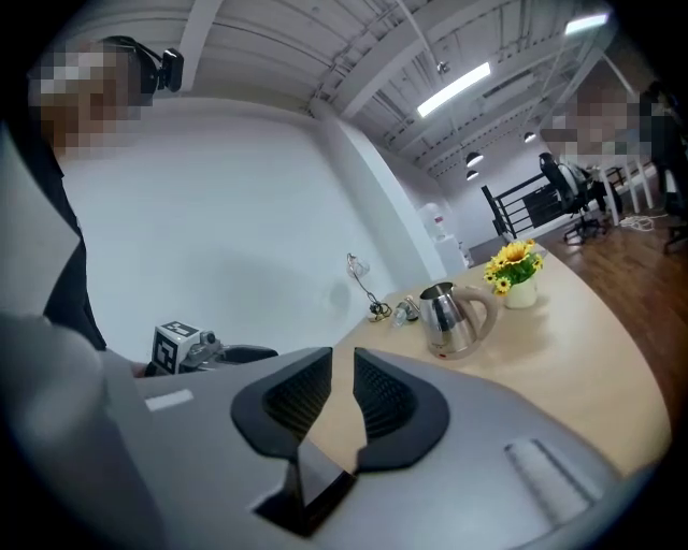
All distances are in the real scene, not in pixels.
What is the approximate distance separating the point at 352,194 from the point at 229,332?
136.3 cm

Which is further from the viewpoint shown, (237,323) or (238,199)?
(238,199)

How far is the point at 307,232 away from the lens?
0.950 metres

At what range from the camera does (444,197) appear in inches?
177.77

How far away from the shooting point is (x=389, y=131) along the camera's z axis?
7.845 feet

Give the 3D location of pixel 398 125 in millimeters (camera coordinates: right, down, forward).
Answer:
(957, -2637, 2259)

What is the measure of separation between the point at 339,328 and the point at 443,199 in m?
5.491

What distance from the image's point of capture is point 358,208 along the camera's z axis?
4.510ft

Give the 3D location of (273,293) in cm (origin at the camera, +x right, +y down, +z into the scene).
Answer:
(-33.1, 10.5, 71.3)

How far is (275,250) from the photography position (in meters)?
0.786

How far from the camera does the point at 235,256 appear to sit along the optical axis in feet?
2.141

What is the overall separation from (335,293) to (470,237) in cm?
533.6

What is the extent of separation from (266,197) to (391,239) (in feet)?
3.369

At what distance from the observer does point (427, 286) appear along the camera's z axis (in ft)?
3.014

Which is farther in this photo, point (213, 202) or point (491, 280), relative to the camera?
point (213, 202)

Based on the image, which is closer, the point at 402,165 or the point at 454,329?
the point at 454,329

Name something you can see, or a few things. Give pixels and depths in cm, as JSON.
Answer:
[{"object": "teapot", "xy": [450, 319], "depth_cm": 33.7}]

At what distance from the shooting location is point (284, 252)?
2.666 ft
